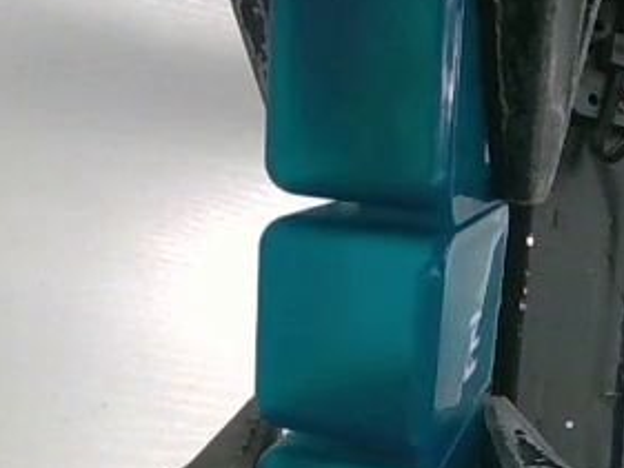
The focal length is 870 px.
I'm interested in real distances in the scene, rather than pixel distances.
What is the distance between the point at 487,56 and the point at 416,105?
0.036 feet

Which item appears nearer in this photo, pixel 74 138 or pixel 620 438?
pixel 74 138

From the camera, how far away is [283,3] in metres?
0.100

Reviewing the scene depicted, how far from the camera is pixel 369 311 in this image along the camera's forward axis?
0.331 ft

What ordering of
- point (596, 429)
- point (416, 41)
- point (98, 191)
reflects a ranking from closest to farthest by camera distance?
point (416, 41) → point (98, 191) → point (596, 429)

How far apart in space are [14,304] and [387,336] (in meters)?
0.275

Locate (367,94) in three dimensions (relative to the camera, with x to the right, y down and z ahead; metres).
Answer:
(0.006, -0.015, 0.098)

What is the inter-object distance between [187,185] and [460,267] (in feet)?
0.917

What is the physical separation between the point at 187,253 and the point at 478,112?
27.6 centimetres

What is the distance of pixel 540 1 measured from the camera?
93mm

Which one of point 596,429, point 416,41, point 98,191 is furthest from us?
point 596,429

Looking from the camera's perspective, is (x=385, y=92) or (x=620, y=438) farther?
(x=620, y=438)

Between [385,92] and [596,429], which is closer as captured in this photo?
[385,92]

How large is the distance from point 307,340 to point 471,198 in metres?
0.026

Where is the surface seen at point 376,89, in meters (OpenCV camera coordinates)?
(0.007, -0.016, 0.097)

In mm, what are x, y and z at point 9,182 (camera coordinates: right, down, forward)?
(-117, -19, 353)

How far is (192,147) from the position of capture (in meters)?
0.376

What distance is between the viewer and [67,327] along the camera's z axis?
0.349m

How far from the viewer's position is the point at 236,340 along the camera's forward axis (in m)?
0.366

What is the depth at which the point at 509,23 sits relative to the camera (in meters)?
0.095

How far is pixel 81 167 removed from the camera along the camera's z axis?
1.188ft

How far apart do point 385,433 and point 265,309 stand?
21 mm

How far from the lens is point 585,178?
0.428 m
